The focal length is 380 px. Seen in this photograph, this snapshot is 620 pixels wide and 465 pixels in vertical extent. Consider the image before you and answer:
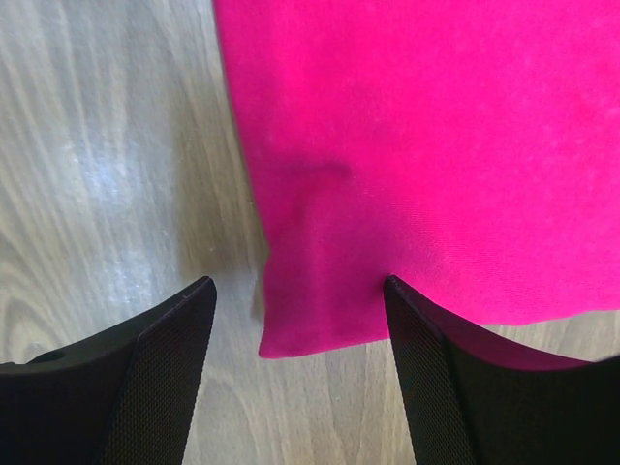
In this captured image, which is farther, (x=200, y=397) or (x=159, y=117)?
(x=200, y=397)

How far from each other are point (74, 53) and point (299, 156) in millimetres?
82

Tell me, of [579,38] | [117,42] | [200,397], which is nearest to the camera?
[117,42]

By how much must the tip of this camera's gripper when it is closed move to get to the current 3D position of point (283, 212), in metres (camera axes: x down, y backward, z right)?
(-0.028, -0.004, -0.006)

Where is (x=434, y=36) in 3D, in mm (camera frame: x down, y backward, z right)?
(-73, -138, 45)

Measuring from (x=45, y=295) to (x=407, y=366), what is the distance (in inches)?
5.53

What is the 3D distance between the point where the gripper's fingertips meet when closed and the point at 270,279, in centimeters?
1.7

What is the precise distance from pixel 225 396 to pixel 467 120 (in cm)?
16.6

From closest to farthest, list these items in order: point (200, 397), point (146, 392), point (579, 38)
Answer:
point (146, 392) → point (579, 38) → point (200, 397)

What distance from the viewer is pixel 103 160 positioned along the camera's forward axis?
5.35 inches

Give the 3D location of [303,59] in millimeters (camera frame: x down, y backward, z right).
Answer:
(-61, -133, -3)

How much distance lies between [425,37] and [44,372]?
0.15 m

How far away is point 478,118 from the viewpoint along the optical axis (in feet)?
0.49

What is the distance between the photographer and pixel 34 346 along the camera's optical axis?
0.16 metres

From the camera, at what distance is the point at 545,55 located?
148mm

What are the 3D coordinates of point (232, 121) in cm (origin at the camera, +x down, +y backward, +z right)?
(-4.2, -14.0, -3.0)

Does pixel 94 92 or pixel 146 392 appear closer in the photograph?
pixel 146 392

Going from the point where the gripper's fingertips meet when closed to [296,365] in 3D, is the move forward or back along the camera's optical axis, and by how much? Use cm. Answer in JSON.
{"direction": "forward", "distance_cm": 3.8}

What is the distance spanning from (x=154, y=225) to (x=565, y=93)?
173 millimetres

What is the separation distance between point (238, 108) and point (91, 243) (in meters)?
0.08

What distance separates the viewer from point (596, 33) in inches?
5.77

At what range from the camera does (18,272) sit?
0.474 ft

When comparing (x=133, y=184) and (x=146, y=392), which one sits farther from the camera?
(x=133, y=184)

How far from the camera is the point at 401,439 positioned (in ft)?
0.73

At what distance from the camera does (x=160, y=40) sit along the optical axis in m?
0.13

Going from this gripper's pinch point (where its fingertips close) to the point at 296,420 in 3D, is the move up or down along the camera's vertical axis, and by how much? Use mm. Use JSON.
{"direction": "down", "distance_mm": 79}

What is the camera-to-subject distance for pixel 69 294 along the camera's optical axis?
0.15 meters
